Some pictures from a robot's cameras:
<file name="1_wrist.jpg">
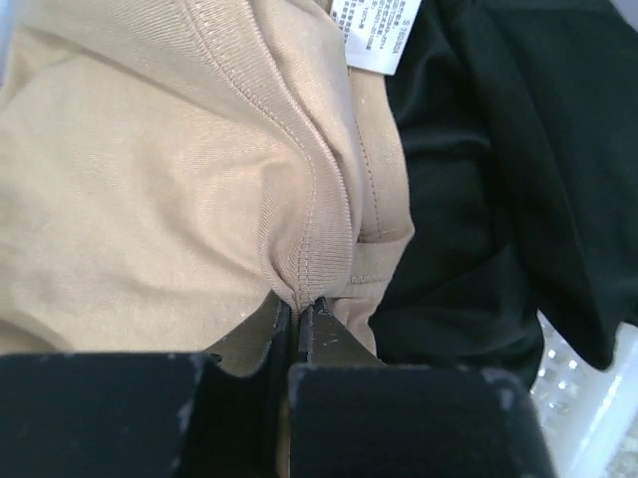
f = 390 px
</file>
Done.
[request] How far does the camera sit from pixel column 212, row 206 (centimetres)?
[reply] 14.6 cm
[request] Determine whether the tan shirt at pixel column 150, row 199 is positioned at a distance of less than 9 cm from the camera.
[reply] nope
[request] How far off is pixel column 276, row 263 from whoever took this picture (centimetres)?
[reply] 13.2 cm
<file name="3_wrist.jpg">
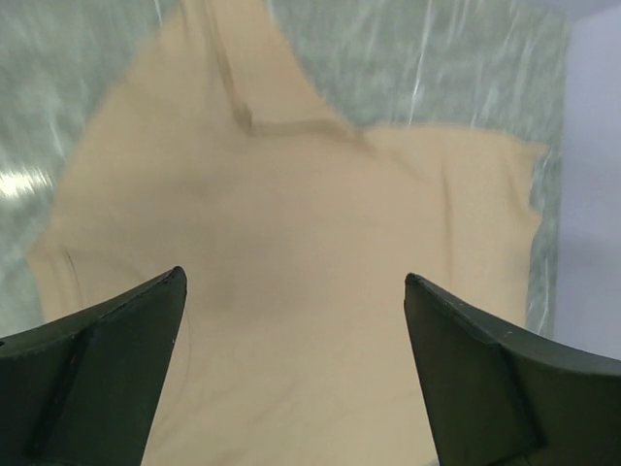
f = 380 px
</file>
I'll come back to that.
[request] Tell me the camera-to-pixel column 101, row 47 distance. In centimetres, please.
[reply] 26.8 cm
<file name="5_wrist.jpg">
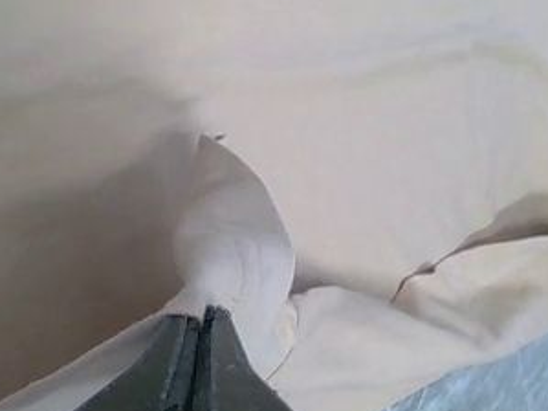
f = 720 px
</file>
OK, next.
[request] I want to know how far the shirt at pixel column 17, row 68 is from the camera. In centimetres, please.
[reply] 27.1 cm
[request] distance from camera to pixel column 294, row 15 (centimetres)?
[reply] 36.7 cm
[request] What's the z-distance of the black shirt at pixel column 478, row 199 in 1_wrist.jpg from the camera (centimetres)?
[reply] 15.4 cm
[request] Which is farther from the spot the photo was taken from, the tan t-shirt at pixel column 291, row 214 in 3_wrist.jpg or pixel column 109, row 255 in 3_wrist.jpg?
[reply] the tan t-shirt at pixel column 291, row 214 in 3_wrist.jpg
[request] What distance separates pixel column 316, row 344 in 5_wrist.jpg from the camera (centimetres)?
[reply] 36.6 cm
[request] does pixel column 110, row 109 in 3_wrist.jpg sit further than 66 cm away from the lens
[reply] nope
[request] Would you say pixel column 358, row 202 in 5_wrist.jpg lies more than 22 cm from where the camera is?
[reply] yep
